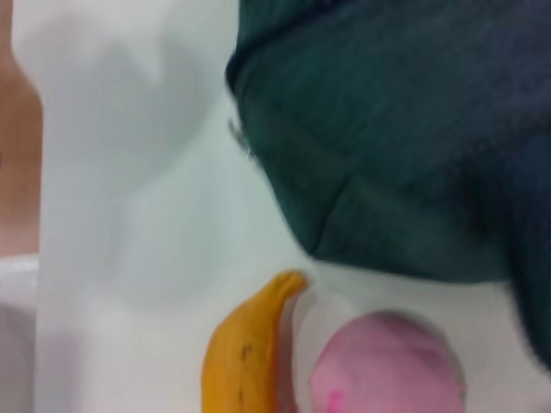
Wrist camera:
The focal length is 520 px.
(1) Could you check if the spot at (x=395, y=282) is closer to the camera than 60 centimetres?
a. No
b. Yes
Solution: b
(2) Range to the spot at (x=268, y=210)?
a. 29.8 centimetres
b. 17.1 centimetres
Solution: a
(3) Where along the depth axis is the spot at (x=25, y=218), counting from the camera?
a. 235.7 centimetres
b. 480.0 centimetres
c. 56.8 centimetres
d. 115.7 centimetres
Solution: d
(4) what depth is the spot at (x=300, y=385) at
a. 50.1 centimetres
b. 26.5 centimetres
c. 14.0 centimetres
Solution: b
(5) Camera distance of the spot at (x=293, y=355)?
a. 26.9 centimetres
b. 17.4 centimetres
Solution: a
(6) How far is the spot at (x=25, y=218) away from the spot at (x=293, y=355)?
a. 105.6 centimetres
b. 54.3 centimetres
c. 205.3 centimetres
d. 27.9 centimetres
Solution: a
